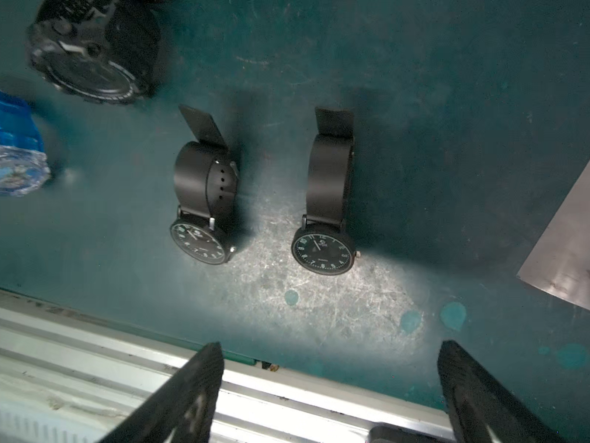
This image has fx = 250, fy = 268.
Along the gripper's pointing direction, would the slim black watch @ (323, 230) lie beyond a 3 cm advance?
Yes
